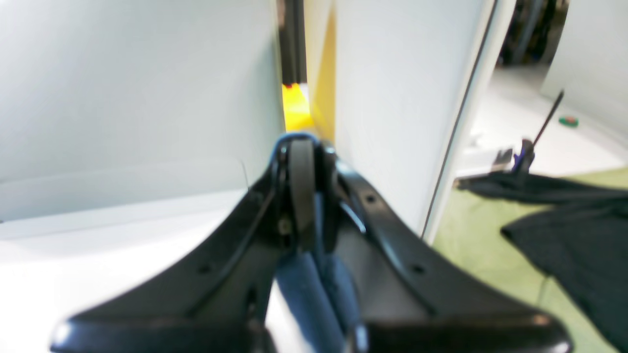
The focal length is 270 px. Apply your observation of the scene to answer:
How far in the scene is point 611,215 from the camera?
1.824 ft

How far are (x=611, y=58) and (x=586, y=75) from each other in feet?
0.304

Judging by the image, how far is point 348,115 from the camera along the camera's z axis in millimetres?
500

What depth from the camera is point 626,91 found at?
856 millimetres

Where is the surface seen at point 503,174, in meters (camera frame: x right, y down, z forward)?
(0.460, -0.006, 0.653)

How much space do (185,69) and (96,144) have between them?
0.232m

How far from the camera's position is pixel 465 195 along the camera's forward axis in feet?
2.009

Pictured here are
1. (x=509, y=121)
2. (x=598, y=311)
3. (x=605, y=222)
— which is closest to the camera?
(x=598, y=311)

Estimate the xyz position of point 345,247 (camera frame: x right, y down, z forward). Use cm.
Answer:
(1.0, 2.4, 9.2)

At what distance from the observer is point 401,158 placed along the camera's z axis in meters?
0.340

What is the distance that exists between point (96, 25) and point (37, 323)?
17.85 inches

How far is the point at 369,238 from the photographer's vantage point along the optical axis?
7.2cm

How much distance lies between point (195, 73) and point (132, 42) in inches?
3.89

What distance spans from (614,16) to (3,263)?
5.742 ft

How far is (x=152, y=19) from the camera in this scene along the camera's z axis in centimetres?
41.4

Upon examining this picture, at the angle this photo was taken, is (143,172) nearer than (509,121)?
Yes

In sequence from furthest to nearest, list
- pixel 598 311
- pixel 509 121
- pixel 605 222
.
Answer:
1. pixel 509 121
2. pixel 605 222
3. pixel 598 311

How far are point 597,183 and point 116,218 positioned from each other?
3.705 ft

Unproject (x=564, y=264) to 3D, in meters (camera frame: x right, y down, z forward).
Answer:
(0.432, 0.151, 0.458)

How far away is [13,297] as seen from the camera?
0.420 metres

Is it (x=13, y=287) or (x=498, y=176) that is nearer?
(x=13, y=287)

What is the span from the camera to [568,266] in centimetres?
45.5

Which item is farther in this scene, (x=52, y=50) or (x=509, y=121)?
(x=509, y=121)
